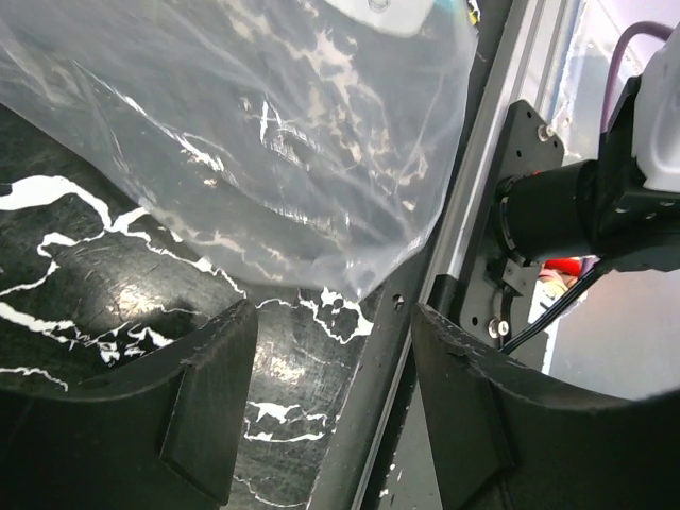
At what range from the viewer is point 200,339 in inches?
4.06

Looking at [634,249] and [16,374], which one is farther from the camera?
[634,249]

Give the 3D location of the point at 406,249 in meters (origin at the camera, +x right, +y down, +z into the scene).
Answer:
(0.042, -0.006, 0.267)

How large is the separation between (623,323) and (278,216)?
0.379 metres

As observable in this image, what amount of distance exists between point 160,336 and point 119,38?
0.441 ft

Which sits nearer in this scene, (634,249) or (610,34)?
(634,249)

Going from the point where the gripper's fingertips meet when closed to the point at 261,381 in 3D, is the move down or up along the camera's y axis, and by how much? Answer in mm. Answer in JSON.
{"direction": "down", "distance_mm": 41}

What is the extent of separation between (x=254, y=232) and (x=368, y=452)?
0.141 metres

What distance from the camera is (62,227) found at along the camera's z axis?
16.5 cm

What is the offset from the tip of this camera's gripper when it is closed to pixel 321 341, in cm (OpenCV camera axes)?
(-0.9, 2.5, 7.5)

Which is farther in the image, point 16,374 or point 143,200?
point 143,200

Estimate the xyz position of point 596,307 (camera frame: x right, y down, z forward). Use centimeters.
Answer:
(23.9, 4.6, 38.5)

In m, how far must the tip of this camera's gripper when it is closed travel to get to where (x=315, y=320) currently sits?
0.077

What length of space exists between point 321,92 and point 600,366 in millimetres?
348

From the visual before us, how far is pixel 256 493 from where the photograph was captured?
19.7 centimetres

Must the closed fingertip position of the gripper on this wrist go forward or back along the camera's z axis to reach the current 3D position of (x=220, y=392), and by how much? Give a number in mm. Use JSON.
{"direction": "back", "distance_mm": 45}

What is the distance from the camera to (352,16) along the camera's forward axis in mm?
258

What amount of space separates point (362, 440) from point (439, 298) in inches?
3.99

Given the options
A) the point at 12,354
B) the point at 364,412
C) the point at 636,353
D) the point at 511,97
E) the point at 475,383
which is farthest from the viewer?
the point at 636,353

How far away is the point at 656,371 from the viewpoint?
1.438 ft

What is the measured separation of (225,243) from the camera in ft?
0.660

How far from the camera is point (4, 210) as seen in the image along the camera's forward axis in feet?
0.512

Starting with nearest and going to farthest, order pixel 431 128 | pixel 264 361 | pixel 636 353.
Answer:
pixel 264 361
pixel 431 128
pixel 636 353

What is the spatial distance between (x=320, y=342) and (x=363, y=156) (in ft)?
0.374

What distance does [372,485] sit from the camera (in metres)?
0.236

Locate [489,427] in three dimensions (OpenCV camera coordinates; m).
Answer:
(0.027, 0.031, 0.075)

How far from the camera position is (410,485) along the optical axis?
0.244 metres
